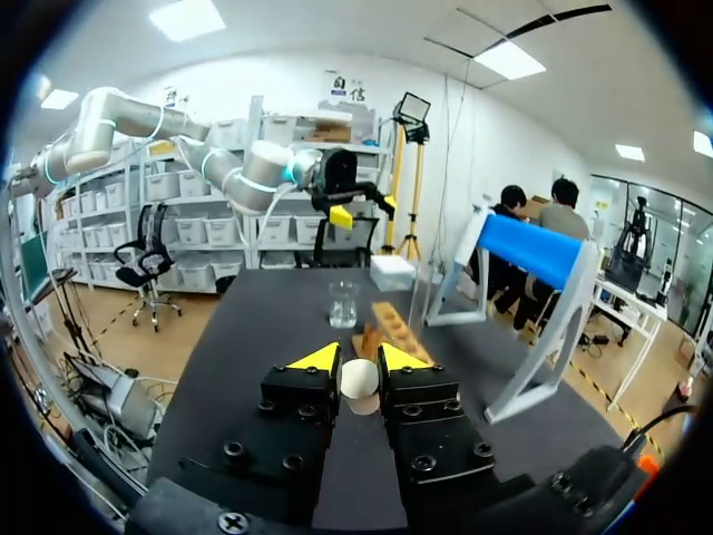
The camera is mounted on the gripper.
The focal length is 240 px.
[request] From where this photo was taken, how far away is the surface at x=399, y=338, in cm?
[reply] 33.6 centimetres.
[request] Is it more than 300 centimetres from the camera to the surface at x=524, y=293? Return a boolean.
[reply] False
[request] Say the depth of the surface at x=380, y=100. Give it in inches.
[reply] 82.9 inches.
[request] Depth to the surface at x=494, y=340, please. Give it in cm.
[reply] 44.9 centimetres.
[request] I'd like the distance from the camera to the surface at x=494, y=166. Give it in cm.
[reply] 262.5 centimetres.
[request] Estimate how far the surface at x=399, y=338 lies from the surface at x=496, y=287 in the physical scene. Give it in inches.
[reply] 63.4 inches.
